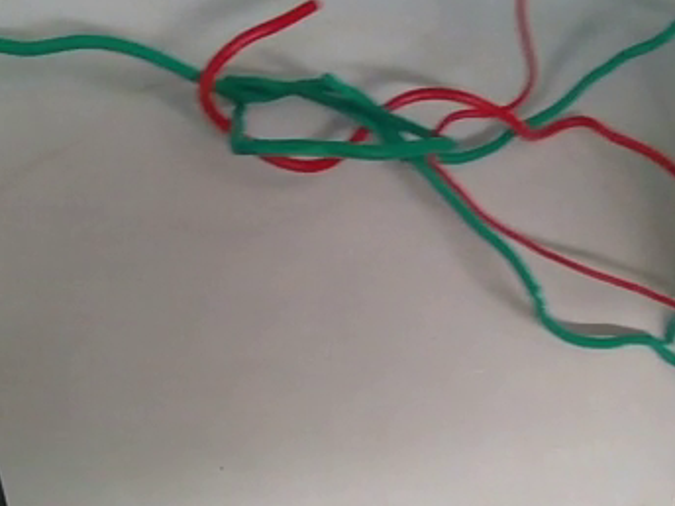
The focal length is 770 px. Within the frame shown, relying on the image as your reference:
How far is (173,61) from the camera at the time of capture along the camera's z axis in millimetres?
169

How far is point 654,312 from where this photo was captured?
0.219 meters

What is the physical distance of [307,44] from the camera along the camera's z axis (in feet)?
0.612

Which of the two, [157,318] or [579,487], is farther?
[579,487]

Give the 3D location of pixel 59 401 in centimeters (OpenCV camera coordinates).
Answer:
(-5.5, 2.9, 15.3)

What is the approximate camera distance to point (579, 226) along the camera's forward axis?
0.213 m

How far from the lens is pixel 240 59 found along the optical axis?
179mm

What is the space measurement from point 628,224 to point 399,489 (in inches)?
3.98

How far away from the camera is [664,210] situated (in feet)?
0.744

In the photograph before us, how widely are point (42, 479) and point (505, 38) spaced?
0.521 feet

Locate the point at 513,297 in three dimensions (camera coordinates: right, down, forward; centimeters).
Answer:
(4.5, 1.1, 20.0)

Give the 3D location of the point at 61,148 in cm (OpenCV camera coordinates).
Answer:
(-5.8, -2.2, 15.9)

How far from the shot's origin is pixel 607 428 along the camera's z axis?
0.678ft

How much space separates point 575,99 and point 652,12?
0.156ft

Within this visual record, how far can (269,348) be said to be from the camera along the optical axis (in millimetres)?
172

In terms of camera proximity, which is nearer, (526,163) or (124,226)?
(124,226)

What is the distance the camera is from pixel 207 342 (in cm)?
16.6

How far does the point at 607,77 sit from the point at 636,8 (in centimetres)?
2.9

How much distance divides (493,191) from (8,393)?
125 millimetres

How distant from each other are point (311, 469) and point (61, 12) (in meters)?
0.113

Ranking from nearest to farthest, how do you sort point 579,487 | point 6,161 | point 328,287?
point 6,161 → point 328,287 → point 579,487

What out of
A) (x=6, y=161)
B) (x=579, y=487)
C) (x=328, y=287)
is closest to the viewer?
(x=6, y=161)

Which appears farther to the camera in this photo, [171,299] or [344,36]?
[344,36]
